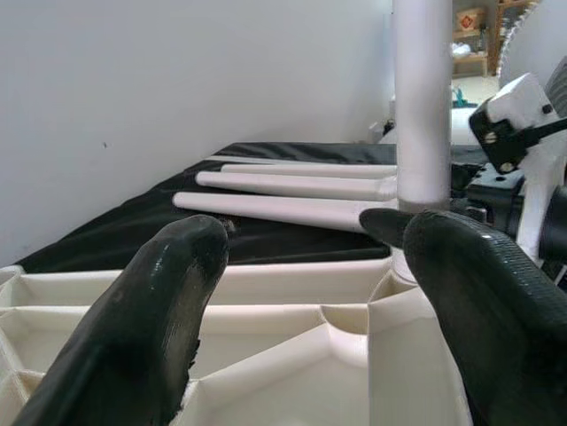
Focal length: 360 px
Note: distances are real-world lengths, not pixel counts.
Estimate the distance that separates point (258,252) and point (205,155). 16.0in
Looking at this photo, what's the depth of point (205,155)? 31.9in
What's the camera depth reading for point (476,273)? 2.8in
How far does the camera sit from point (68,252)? 22.0in
